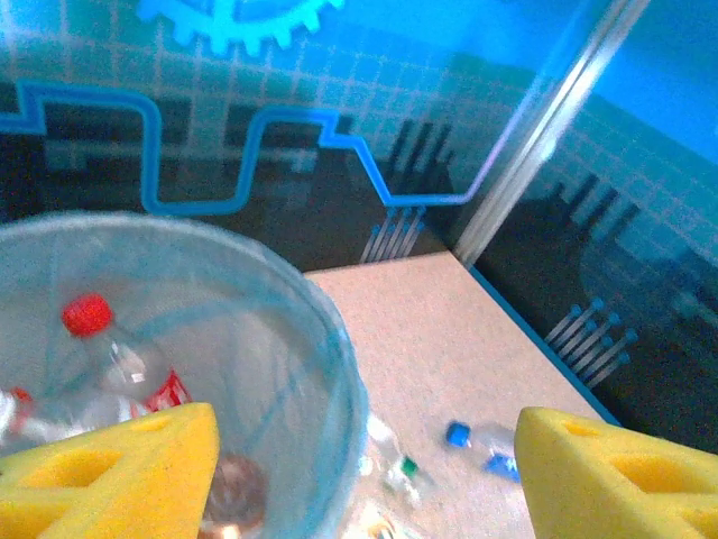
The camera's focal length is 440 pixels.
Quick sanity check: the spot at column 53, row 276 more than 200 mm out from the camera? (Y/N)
Y
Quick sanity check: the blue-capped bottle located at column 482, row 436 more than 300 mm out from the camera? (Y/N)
Y
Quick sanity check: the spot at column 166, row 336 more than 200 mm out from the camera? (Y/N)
Y
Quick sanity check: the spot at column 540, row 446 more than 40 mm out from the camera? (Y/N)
Y
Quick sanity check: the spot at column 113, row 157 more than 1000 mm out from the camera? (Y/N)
N
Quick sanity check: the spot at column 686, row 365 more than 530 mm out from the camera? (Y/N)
Y
